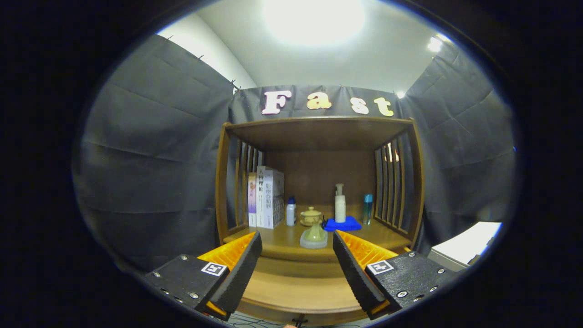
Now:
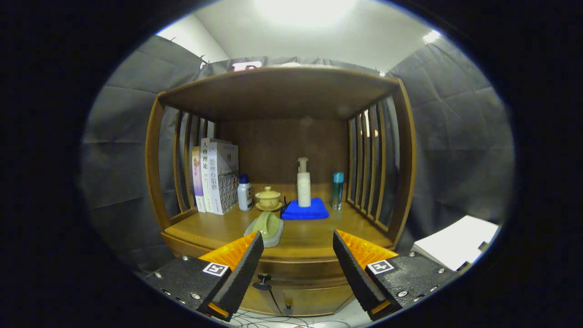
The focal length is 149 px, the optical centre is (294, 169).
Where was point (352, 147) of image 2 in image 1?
[378, 173]
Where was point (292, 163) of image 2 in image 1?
[331, 188]
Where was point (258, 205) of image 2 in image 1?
[302, 221]
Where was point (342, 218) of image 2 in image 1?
[371, 230]
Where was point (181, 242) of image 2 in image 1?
hidden
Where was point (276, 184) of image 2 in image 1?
[317, 205]
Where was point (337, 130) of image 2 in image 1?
[366, 158]
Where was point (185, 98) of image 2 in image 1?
[244, 132]
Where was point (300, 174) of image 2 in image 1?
[337, 196]
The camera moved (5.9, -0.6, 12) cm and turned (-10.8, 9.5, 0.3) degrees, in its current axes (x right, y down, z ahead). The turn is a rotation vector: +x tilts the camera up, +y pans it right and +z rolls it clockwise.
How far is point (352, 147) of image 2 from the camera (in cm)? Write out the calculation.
In image 1: (378, 173)
Lens distortion: too large to triangulate
Estimated depth: about 51.4 cm
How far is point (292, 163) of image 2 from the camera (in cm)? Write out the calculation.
In image 1: (331, 188)
Lens distortion: small
Corrected for the turn = (331, 188) rotated by (10.8, -9.5, -0.3) degrees = (305, 159)
Shift in x = 305 - 292 = 13 px
Pixels from centre = 305 - 294 = 11 px
Depth = (focal length * move right - pixels from centre * move ahead) / shift = (149 * 5.9 - 11 * 12) / 13 = (879.1 - 132) / 13 = 747.1 / 13 = 57.5 cm
